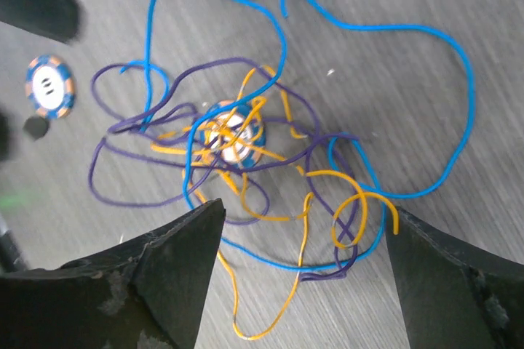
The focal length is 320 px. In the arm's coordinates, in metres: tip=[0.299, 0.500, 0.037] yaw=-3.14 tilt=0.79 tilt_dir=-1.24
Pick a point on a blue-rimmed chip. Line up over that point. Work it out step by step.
Blue-rimmed chip: at (49, 86)
Going straight down, the gripper lands at: (313, 202)
Gap right in the picture ~ -0.181 m
Gap up in the picture ~ 0.065 m
Picture right, in the arm's axes = (cos(yaw), sin(yaw)) = (cos(-3.14), sin(-3.14)) = (-1.000, -0.002)
Picture up, in the arm's axes = (-sin(yaw), cos(yaw)) = (0.002, -1.000)
Move = gap right * picture right + gap up * picture up = -0.181 * (-1.000, -0.002) + 0.065 * (0.002, -1.000) = (0.181, -0.065) m
Goal = tip + move = (0.299, 0.500) + (0.181, -0.065) = (0.480, 0.435) m
Distance to move = sqrt(0.181**2 + (-0.065)**2) = 0.192 m
Lined up already (within 0.02 m)? 0.192 >= 0.02, so no
